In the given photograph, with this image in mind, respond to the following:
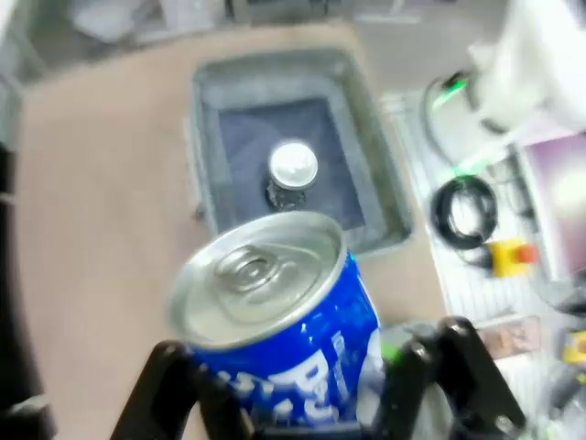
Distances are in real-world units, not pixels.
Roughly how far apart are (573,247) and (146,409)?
83.8 centimetres

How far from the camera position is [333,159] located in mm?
453

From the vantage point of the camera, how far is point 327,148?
45.5 cm

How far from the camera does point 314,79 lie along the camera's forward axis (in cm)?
46.1

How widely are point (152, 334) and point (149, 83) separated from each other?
1.191 feet

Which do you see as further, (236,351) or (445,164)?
(445,164)

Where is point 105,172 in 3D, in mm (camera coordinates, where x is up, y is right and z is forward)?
(74, -265, 408)

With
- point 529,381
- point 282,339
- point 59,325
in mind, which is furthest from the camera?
point 529,381

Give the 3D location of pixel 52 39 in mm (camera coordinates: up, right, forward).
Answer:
(1096, -1433, 1350)

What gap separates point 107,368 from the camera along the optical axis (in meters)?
0.36

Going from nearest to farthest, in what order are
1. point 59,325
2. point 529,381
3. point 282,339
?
point 282,339 < point 59,325 < point 529,381

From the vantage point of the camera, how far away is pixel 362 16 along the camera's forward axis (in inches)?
54.68

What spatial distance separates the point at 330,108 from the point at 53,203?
1.407 ft

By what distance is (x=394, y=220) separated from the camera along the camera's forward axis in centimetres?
41.7

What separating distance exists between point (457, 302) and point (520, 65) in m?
0.44

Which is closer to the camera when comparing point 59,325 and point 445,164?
point 59,325

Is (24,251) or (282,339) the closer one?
(282,339)

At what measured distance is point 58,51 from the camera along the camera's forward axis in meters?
1.34

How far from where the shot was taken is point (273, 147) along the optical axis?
1.455 feet

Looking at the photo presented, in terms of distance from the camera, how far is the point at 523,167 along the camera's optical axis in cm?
61.2

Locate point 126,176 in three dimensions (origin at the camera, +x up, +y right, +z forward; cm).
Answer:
(6.7, -23.1, 41.1)

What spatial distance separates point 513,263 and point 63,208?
2.565 ft

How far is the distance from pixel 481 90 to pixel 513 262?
0.33 meters
